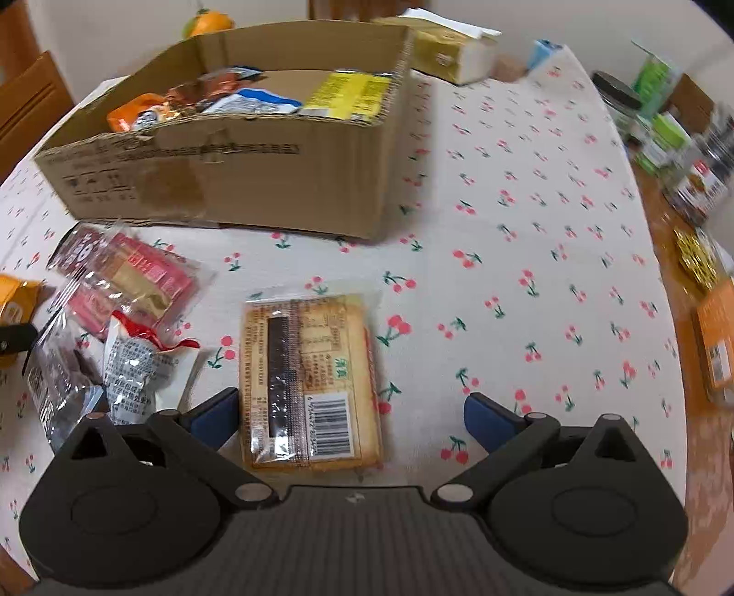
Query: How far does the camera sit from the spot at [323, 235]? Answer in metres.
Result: 0.197 metres
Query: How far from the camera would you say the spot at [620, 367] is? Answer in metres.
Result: 0.160 metres
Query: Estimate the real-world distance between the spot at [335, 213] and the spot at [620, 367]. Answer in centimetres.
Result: 19.1 centimetres
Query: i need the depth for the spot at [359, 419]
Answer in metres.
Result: 0.136 metres
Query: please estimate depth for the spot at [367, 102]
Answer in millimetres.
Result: 218 millimetres
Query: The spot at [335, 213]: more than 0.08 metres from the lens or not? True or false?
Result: True
